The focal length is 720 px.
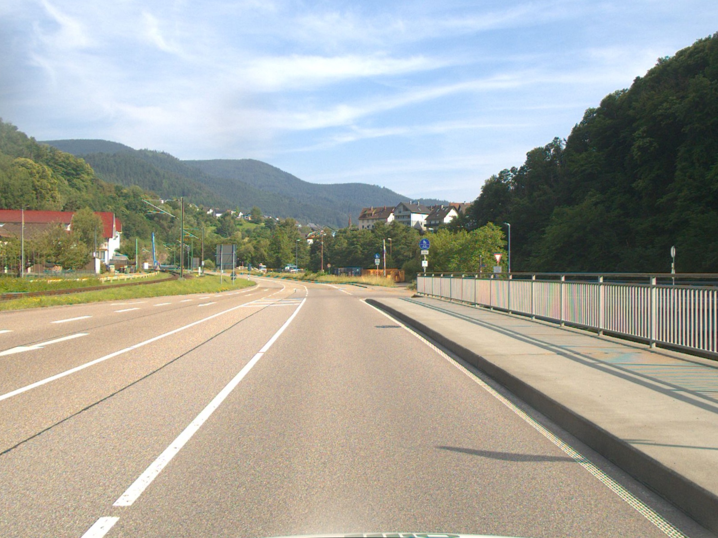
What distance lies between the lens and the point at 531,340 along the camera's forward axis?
13539 millimetres

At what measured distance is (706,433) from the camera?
19.2ft

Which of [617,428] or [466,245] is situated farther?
[466,245]

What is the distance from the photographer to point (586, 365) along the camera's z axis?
10.1 m

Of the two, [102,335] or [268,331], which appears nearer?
[102,335]

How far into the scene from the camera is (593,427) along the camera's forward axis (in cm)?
647

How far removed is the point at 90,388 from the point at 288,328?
10210 millimetres

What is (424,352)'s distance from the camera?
13757mm

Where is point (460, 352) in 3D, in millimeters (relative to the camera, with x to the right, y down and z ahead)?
(1850, 1460, 13266)

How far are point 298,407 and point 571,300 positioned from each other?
10.0 metres

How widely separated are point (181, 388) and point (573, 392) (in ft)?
15.5

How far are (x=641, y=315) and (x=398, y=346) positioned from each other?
4.69 m

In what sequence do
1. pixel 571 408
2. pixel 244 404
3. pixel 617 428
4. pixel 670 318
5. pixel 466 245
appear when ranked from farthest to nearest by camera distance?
pixel 466 245
pixel 670 318
pixel 244 404
pixel 571 408
pixel 617 428

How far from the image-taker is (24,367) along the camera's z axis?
1097 cm

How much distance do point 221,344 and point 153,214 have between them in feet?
176

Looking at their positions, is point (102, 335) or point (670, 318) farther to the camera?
point (102, 335)

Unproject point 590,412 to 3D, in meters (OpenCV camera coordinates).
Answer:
(2.17, 1.29, 6.79)

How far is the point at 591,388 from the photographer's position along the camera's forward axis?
808cm

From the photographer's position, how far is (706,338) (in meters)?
10.5

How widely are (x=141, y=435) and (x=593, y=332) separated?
1076cm

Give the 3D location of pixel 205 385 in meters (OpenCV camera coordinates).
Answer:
(-2.01, 1.45, 9.47)

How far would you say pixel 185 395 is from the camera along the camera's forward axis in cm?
880

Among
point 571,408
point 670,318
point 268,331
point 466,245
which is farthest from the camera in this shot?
point 466,245
